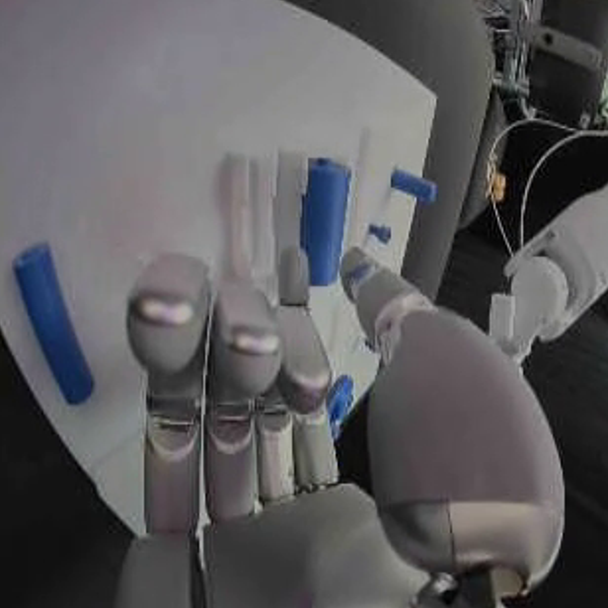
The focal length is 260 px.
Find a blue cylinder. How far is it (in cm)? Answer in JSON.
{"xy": [328, 182], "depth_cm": 13.2}
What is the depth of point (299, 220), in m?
0.164
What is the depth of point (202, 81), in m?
0.083
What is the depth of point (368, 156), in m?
0.195
